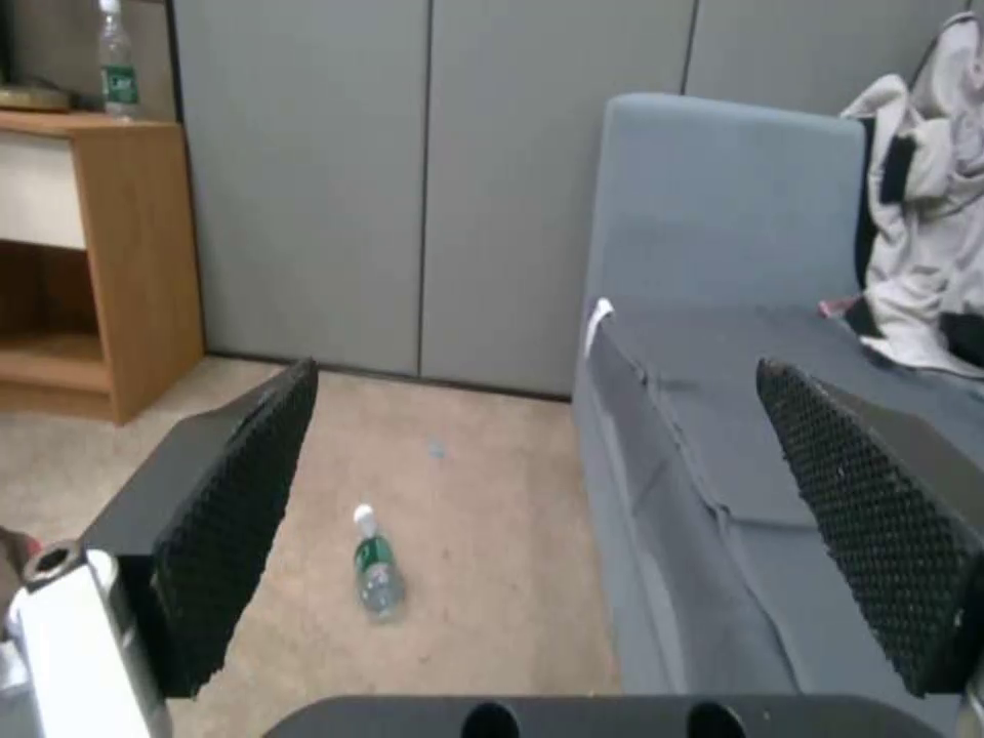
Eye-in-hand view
> Is the green-labelled bottle at 376,564 more than 4 cm wide, edge to edge? (yes/no)
Yes.
> Figure out the length of the green-labelled bottle at 376,564. Reply in plain English.
Maybe 17.8 cm.
> How far is the green-labelled bottle at 376,564 from me, looking through this camera? Reply in plain English.
About 74.2 cm.
